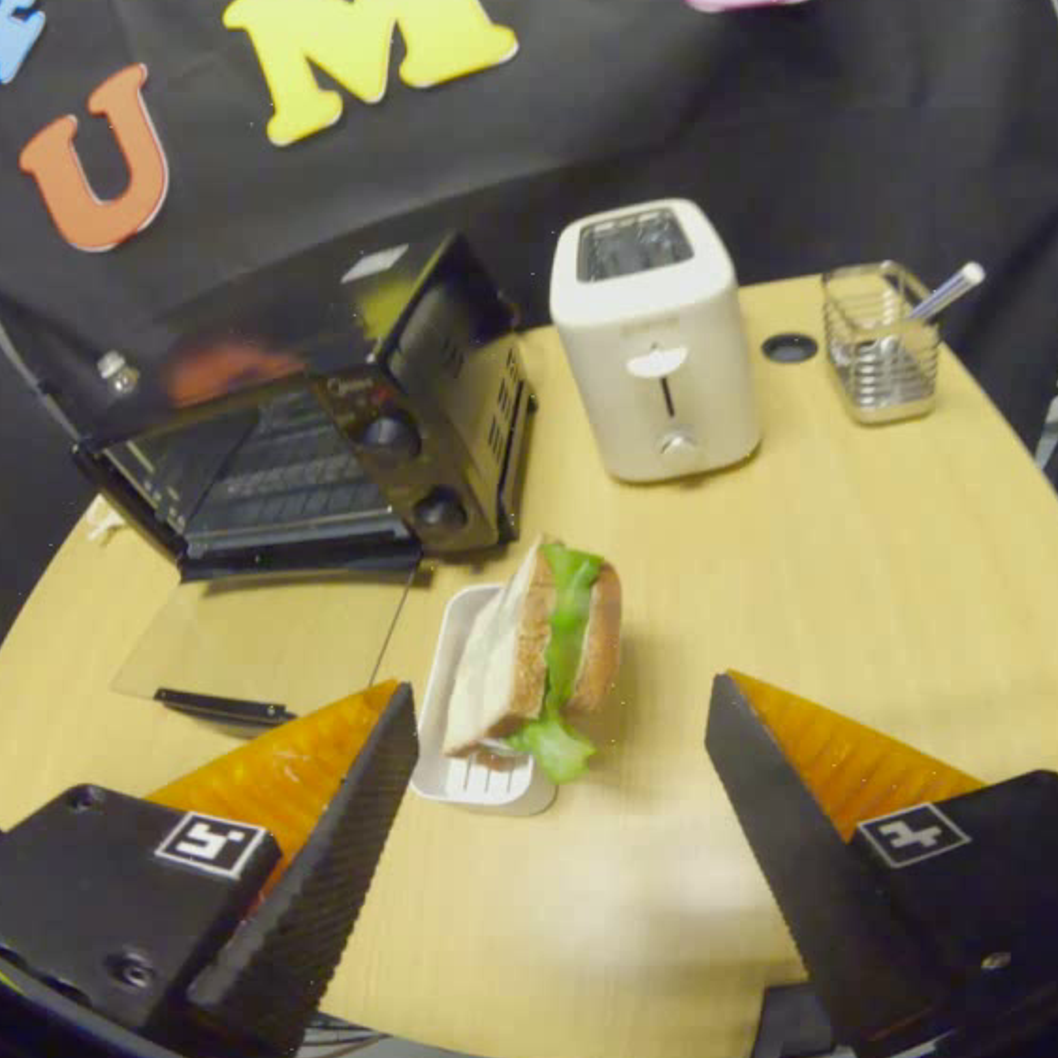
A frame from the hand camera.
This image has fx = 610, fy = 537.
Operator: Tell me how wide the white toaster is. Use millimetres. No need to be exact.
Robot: 121 millimeters.
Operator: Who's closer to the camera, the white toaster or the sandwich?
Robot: The sandwich.
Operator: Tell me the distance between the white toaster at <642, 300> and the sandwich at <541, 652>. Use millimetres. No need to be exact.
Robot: 251 millimeters.
